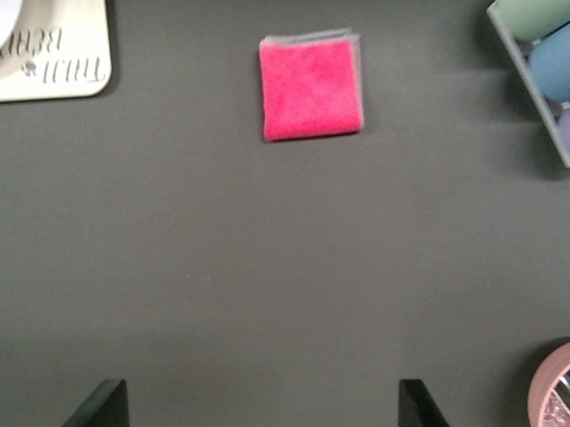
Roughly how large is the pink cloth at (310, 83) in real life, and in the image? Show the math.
Real size: about 12.4 cm
Edges: (308, 34), (314, 137)
Apparent size = sqrt((314 - 308)^2 + (137 - 34)^2) = 103 px
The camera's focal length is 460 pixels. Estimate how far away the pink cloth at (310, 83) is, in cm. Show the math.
Distance = focal length * real size / apparent size = 460 * 12.4 / 103 = 55.4 cm
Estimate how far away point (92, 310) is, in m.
0.613
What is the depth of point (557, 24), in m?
0.472
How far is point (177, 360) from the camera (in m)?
0.619
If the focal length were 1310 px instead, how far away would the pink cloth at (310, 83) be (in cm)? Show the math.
Distance = focal length * real size / apparent size = 1310 * 12.4 / 103 = 157.7 cm
